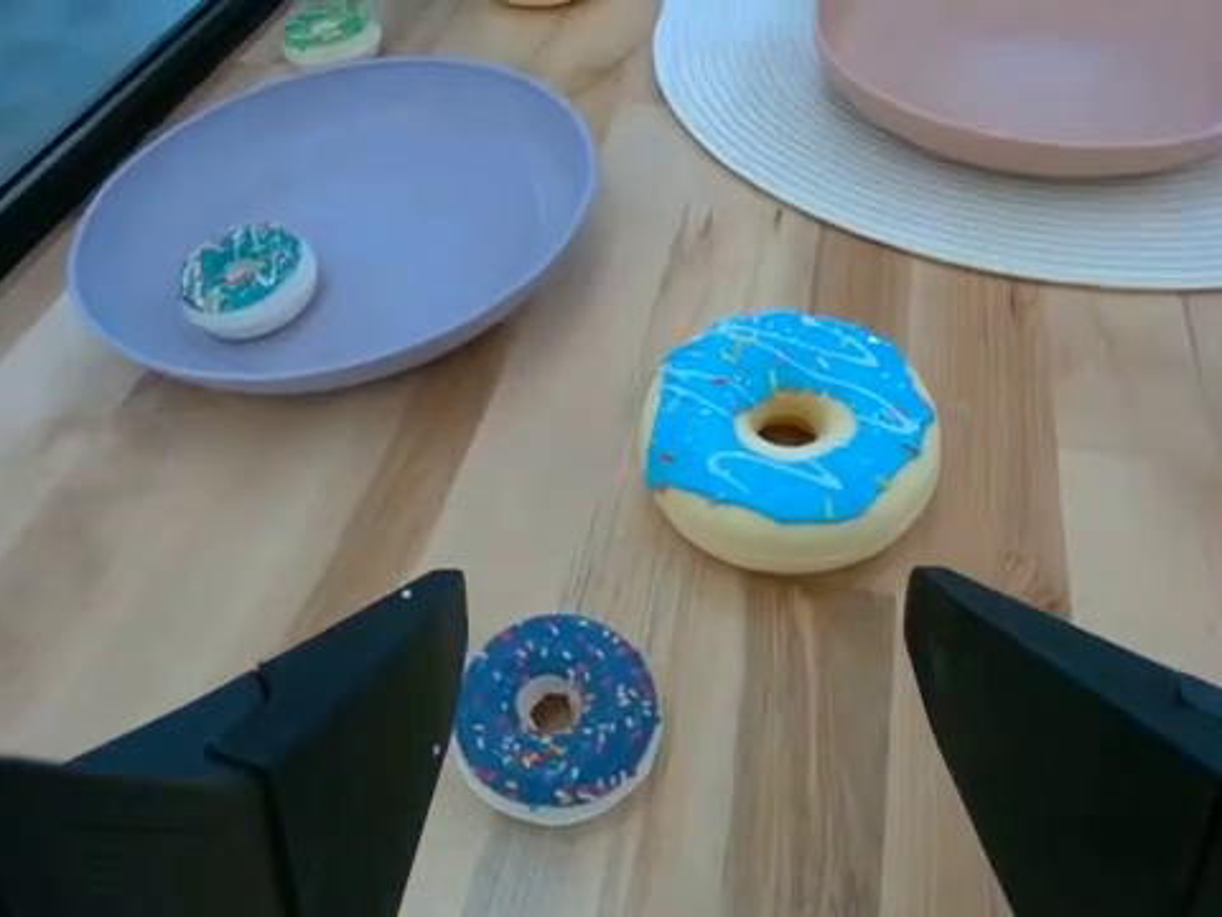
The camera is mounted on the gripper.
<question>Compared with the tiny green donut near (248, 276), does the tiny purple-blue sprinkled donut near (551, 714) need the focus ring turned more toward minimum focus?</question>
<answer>Yes</answer>
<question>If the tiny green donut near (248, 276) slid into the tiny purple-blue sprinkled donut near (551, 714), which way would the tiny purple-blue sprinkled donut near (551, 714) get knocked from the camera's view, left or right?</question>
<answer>Right</answer>
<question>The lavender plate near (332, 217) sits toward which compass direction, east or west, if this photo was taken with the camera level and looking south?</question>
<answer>East</answer>
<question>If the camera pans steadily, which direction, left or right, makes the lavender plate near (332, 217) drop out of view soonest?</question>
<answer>Right</answer>
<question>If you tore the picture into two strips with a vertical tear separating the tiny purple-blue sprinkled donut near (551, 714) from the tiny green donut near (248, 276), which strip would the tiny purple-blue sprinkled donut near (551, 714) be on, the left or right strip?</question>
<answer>Right</answer>
